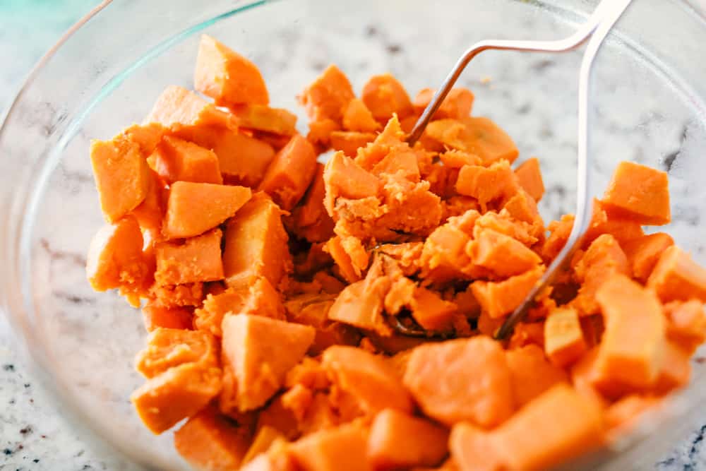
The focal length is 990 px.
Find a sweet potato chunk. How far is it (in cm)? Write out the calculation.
Pixel: (630, 334)
Edges: (623, 275), (634, 386)
Apparent size = sqrt((634 - 623)**2 + (386 - 275)**2) = 112 px
Real size ~ 3.8 cm
Depth = focal length * real size / apparent size = 990 * 3.8 / 112 = 33.6 cm
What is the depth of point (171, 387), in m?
0.374
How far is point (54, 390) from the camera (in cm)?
37.1
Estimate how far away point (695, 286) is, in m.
0.375
